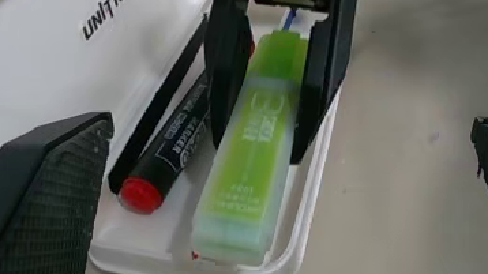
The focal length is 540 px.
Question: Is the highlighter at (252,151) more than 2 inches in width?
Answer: No.

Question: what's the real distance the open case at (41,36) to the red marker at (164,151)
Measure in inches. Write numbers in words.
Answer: Three inches.

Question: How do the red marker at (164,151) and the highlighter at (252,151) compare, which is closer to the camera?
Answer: The highlighter.

